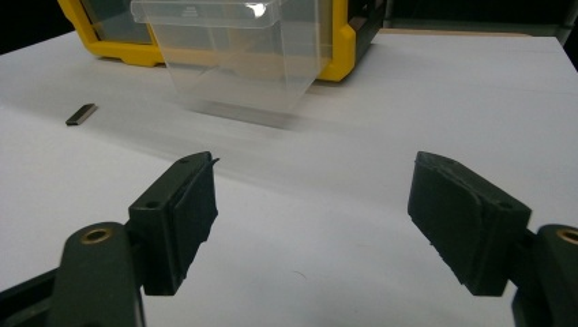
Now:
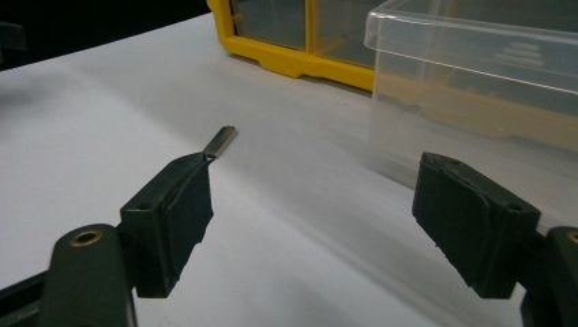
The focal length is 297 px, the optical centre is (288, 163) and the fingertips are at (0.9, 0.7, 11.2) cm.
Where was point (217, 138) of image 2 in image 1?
[79, 112]
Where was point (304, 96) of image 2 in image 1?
[157, 77]
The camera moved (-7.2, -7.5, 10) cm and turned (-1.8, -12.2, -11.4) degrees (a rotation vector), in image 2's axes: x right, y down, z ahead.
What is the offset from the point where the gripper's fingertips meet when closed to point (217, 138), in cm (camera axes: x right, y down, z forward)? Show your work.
Match in image 1: (79, 112)
Lens distortion: small
Corrected for the turn = (79, 112) rotated by (1.8, 12.2, 11.4) degrees = (174, 78)
Disparity in y = 78 - 138 = -60 px
Pixels from centre = 78 - 163 = -85 px
Depth = (focal length * move down - pixels from centre * move ahead) / disparity = (297 * (-7.5) - (-85) * 10) / (-60) = (-2227.5 - (-850)) / (-60) = -1377.5 / (-60) = 23.0 cm
Right of the camera = (x - centre x) * depth / focal length = (217 - 288) * 23.0 / 297 = -5.5 cm
Down from the camera = (y - centre y) * depth / focal length = (138 - 163) * 23.0 / 297 = -1.9 cm
Offset = (right, down, depth) - fingertips = (-5.5, -1.9, 23.0) - (0.9, 0.7, 11.2) = (-6.4, -2.6, 11.8) cm
Between the fingers? no
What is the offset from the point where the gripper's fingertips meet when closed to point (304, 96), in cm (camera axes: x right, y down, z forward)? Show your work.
Match in image 1: (157, 77)
Lens distortion: small
Corrected for the turn = (157, 77) rotated by (1.8, 12.2, 11.4) degrees = (245, 55)
Disparity in x = 245 - 304 = -59 px
Pixels from centre = 245 - 288 = -43 px
Depth = (focal length * move right - pixels from centre * move ahead) / disparity = (297 * (-7.2) - (-43) * 10) / (-59) = (-2138.4 - (-430)) / (-59) = -1708.4 / (-59) = 29.0 cm
Right of the camera = (x - centre x) * depth / focal length = (304 - 288) * 29.0 / 297 = 1.6 cm
Down from the camera = (y - centre y) * depth / focal length = (96 - 163) * 29.0 / 297 = -6.5 cm
Offset = (right, down, depth) - fingertips = (1.6, -6.5, 29.0) - (0.9, 0.7, 11.2) = (0.7, -7.2, 17.8) cm
Between the fingers? no
